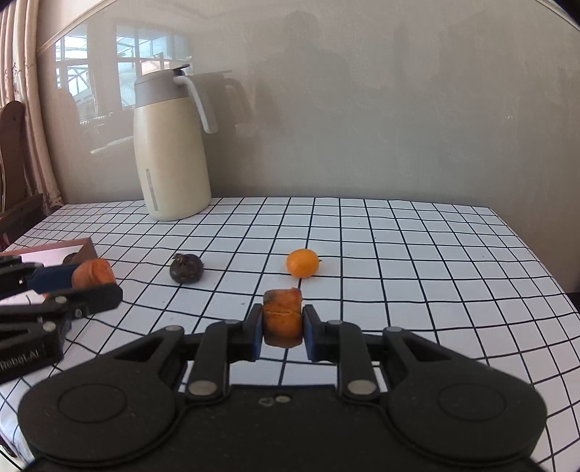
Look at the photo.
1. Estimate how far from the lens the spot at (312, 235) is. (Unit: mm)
390 mm
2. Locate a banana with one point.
No banana in view, so I can't say.
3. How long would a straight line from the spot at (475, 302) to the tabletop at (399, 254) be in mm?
122 mm
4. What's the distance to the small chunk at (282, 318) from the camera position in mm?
124 mm
